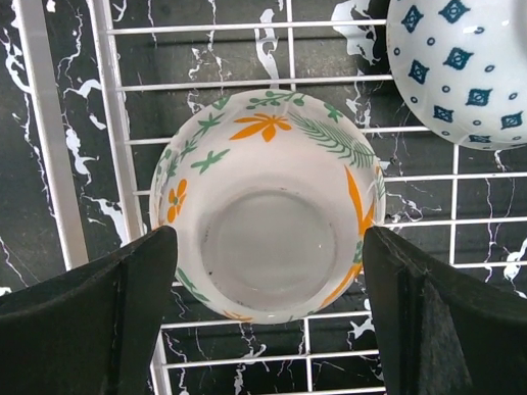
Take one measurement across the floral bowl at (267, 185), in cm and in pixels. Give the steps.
Physical span ~ 10.6 cm
Edge pixels: (215, 311), (313, 98)
Span in the image = sqrt((313 - 215)**2 + (311 - 98)**2) = 234 px
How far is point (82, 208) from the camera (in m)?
0.253
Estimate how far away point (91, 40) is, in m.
0.229
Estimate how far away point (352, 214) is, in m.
0.166
